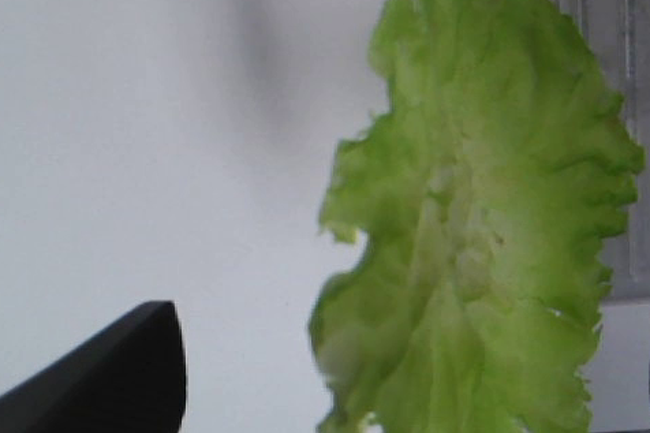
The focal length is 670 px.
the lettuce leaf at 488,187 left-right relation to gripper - Right.
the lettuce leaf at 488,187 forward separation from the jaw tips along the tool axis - 3.7 cm.
